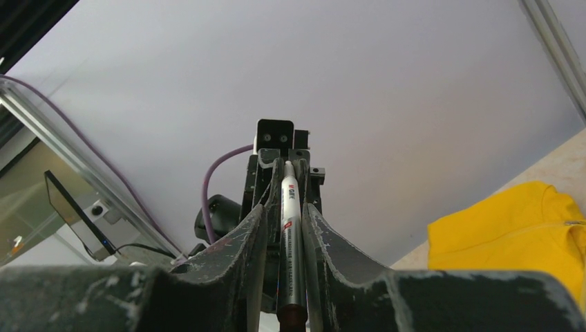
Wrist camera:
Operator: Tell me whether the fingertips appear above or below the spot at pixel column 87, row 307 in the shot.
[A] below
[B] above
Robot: B
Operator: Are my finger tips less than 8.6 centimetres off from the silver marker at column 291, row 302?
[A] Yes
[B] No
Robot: A
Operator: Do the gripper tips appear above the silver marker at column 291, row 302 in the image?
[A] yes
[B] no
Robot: A
